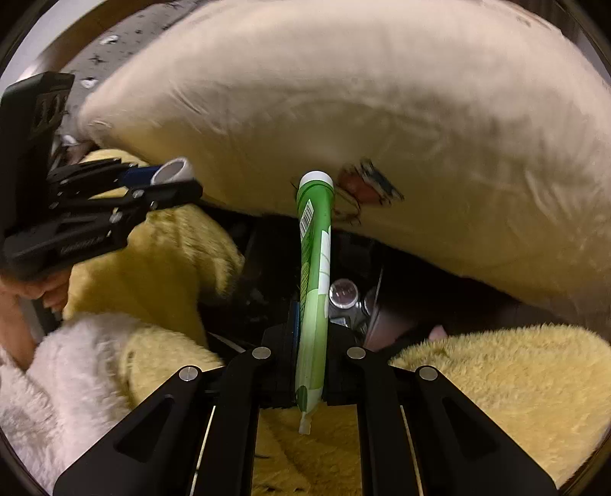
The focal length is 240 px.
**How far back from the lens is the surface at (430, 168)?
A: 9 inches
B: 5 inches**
B

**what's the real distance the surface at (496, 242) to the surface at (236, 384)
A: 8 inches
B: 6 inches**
A

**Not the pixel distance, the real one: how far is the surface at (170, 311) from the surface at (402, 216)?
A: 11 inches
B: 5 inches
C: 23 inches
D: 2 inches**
A

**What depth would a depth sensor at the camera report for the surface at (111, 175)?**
5 inches

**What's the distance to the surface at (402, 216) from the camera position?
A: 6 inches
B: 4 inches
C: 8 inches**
C

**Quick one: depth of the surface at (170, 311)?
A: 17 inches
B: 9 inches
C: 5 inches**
B

